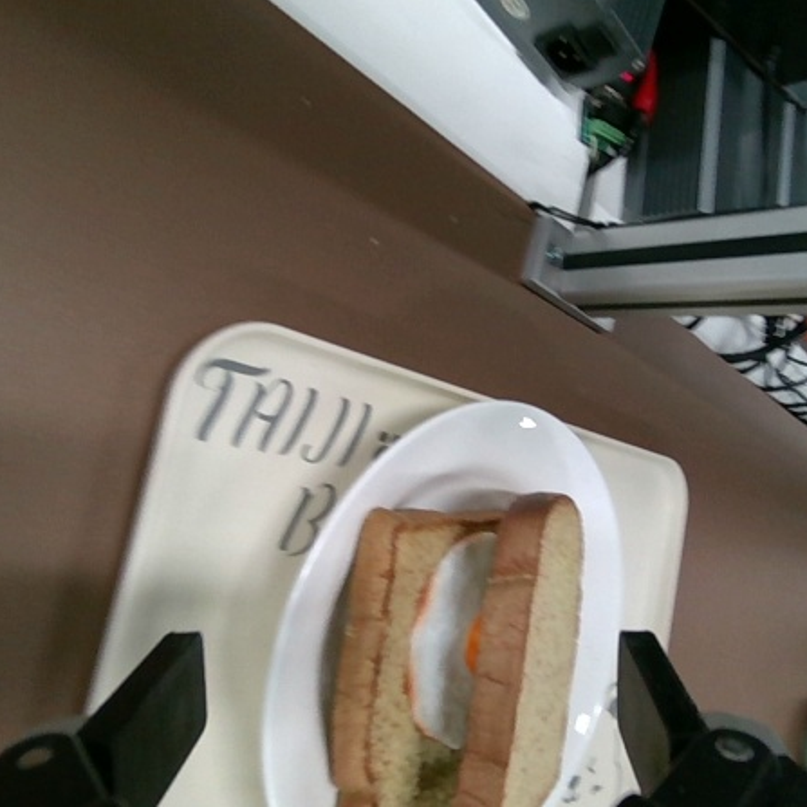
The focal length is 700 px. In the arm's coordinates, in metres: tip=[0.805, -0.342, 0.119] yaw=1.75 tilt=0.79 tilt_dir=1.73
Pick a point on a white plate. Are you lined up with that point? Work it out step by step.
White plate: at (477, 455)
Going straight down, the gripper lands at: (185, 536)
Gap right in the picture ≈ 0.140 m
Gap up in the picture ≈ 0.009 m
Picture right, in the arm's axes = (cos(yaw), sin(yaw)) = (cos(1.75), sin(1.75)) = (-0.178, 0.984)
Picture up, in the arm's axes = (-sin(yaw), cos(yaw)) = (-0.984, -0.178)
Move = gap right · picture right + gap up · picture up = 0.140 · (-0.178, 0.984) + 0.009 · (-0.984, -0.178) = (-0.034, 0.136) m
Target = tip + move = (0.805, -0.342) + (-0.034, 0.136) = (0.771, -0.206) m
Length of the move = √((-0.034)² + 0.136²) = 0.140 m
Lined up (within 0.02 m)? 0.140 ≥ 0.02, so no
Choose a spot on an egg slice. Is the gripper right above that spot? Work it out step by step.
Egg slice: at (441, 679)
Going straight down, the gripper lands at: (185, 536)
Gap right in the picture ≈ 0.088 m
Gap up in the picture ≈ -0.075 m
Picture right, in the arm's axes = (cos(yaw), sin(yaw)) = (cos(1.75), sin(1.75)) = (-0.178, 0.984)
Picture up, in the arm's axes = (-sin(yaw), cos(yaw)) = (-0.984, -0.178)
Move = gap right · picture right + gap up · picture up = 0.088 · (-0.178, 0.984) + (-0.075) · (-0.984, -0.178) = (0.058, 0.100) m
Target = tip + move = (0.805, -0.342) + (0.058, 0.100) = (0.863, -0.242) m
Length of the move = √(0.058² + 0.100²) = 0.116 m
Lined up (within 0.02 m)? 0.116 ≥ 0.02, so no
